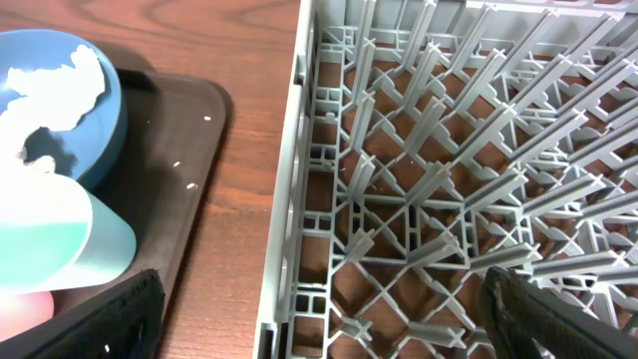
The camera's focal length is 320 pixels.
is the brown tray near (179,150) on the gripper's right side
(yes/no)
no

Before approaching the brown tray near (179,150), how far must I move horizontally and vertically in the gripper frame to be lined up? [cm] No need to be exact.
left by 14 cm, down by 4 cm

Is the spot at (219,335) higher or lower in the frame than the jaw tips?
lower

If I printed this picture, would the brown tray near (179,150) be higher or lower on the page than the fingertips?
higher

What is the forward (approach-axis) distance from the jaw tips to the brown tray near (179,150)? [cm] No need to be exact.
~23 cm

